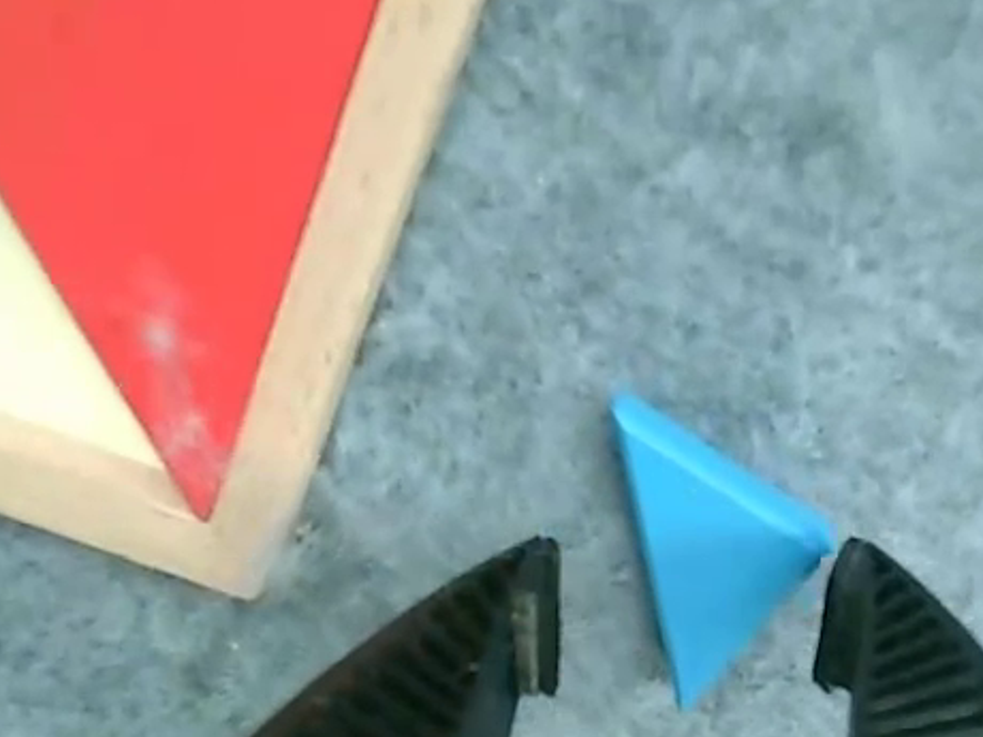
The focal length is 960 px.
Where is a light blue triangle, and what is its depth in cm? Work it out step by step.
Location: (710, 539)
Edge pixels: (639, 554), (817, 509)
Span in the image = √((817 - 639)² + (554 - 509)²) = 184 px
Physical span ≈ 2.6 cm
Distance = focal length × physical span / span in the image = 960 × 2.6 / 184 = 13.6 cm
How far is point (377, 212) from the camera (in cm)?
11.2
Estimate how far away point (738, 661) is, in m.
0.14
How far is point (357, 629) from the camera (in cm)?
14.1
